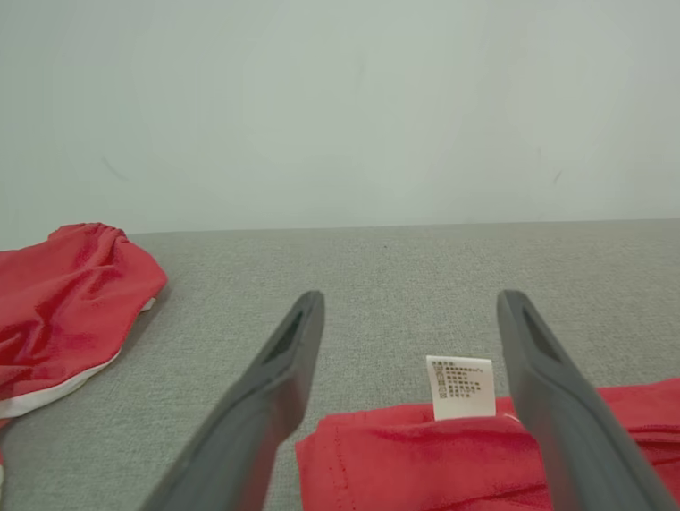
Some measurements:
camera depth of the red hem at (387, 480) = 163 mm
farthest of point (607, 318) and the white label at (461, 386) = point (607, 318)
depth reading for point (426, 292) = 297 mm
